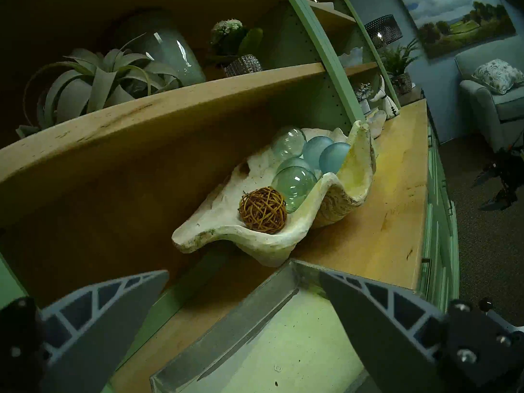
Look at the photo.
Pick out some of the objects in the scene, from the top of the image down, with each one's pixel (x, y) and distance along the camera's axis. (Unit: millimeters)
1. table lamp: [384, 30]; 1897 mm
2. green air plant: [230, 40]; 502 mm
3. green air plant: [395, 60]; 1796 mm
4. green air plant: [92, 82]; 272 mm
5. white flower potted plant: [362, 91]; 1086 mm
6. glass ball: [290, 141]; 622 mm
7. glass ball: [312, 149]; 620 mm
8. glass ball: [331, 159]; 509 mm
9. glass ball: [298, 161]; 586 mm
10. glass ball: [294, 183]; 493 mm
11. brown wicker ball: [262, 210]; 396 mm

